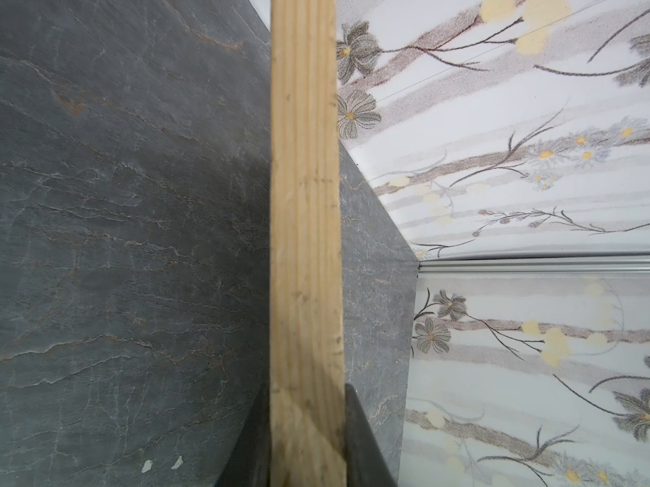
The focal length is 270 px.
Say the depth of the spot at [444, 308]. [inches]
About 34.6 inches
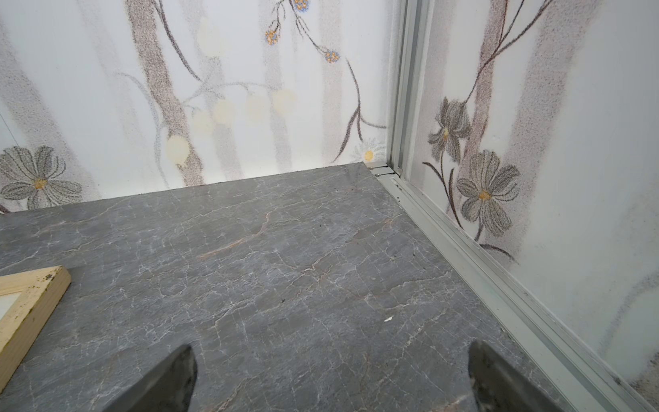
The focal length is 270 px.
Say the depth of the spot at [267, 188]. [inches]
About 17.4 inches
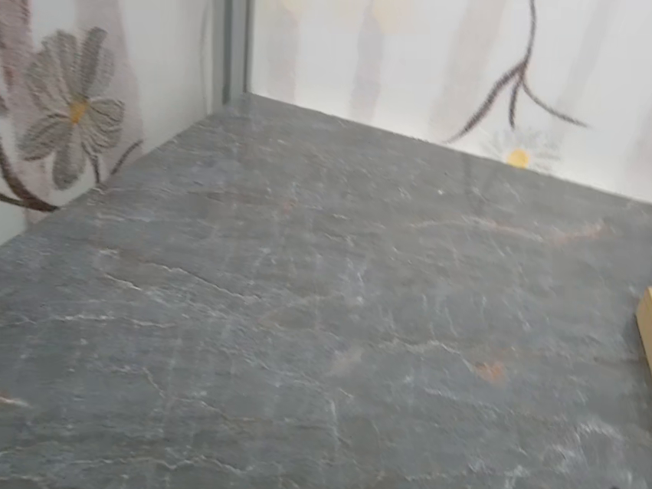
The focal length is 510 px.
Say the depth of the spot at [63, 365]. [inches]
About 9.6 inches
